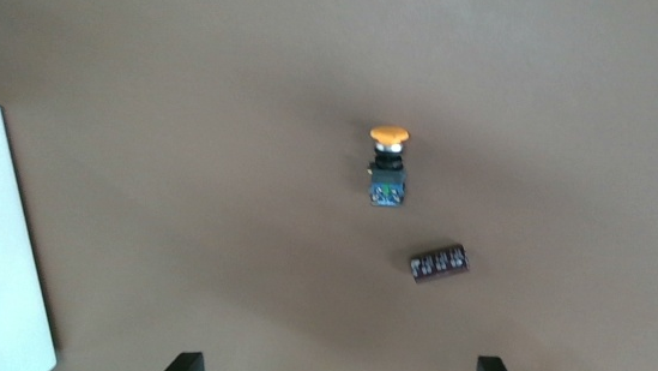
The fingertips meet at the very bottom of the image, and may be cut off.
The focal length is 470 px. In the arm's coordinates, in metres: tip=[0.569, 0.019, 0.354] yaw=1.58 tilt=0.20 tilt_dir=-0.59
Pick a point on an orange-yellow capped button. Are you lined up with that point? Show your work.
Orange-yellow capped button: at (388, 162)
Spot straight below the gripper: (398, 168)
Gap right in the image ≈ -0.010 m
Gap up in the image ≈ 0.006 m
Image right, in the arm's axes = (cos(yaw), sin(yaw)) = (cos(1.58), sin(1.58)) = (-0.009, 1.000)
Image up, in the arm's axes = (-sin(yaw), cos(yaw)) = (-1.000, -0.009)
Move = gap right × image right + gap up × image up = -0.010 × (-0.009, 1.000) + 0.006 × (-1.000, -0.009) = (-0.006, -0.010) m
Goal = tip + move = (0.569, 0.019) + (-0.006, -0.010) = (0.563, 0.009) m
Length of the move = √((-0.006)² + (-0.010)²) = 0.012 m
Lined up (within 0.02 m)? 0.012 < 0.02, so yes
